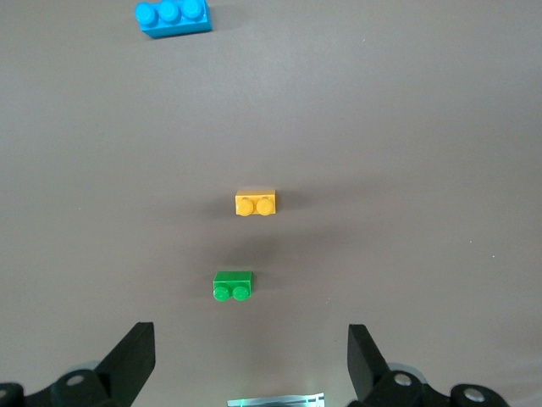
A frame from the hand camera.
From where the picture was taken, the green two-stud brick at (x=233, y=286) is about 55 centimeters away.
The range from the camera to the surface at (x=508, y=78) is 50 centimeters.
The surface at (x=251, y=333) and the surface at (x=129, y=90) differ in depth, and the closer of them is the surface at (x=129, y=90).
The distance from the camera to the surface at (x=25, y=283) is 58 centimeters.
